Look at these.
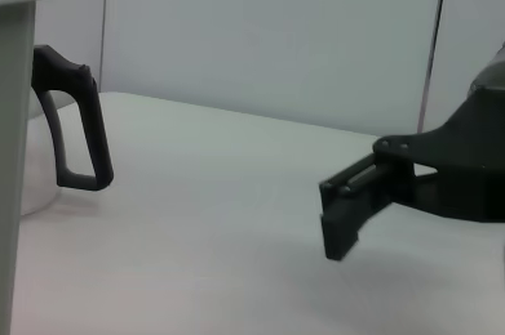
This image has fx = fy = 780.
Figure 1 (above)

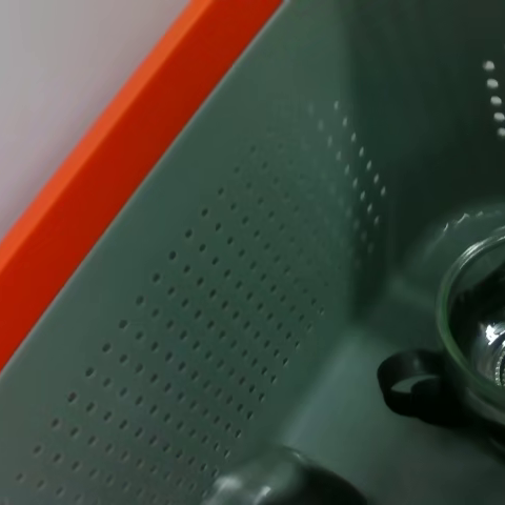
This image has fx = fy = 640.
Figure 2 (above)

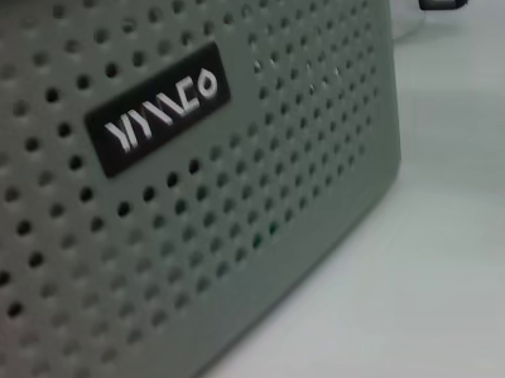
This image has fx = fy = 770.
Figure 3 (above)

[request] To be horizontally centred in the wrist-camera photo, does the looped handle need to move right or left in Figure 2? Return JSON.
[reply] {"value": "left"}
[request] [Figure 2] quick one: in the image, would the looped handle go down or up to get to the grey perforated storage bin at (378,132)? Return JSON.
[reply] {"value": "up"}
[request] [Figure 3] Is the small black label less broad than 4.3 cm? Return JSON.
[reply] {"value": true}
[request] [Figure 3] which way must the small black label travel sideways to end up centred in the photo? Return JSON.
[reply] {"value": "right"}
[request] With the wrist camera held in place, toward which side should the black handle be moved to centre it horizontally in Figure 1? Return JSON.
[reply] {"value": "right"}
